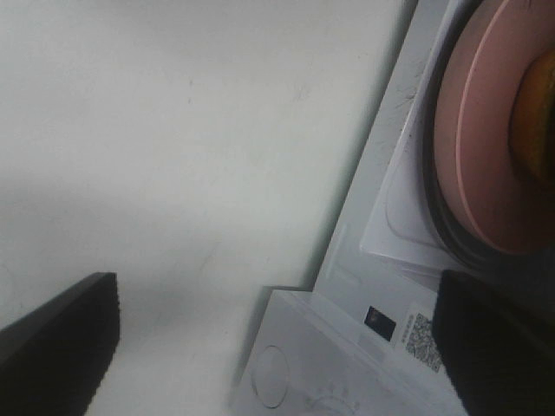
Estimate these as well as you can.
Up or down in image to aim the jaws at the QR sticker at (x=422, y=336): Down
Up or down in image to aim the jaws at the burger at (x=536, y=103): Up
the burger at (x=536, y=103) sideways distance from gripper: 0.19 m to the right
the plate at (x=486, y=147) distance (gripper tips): 0.25 m
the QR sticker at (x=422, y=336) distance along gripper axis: 0.06 m
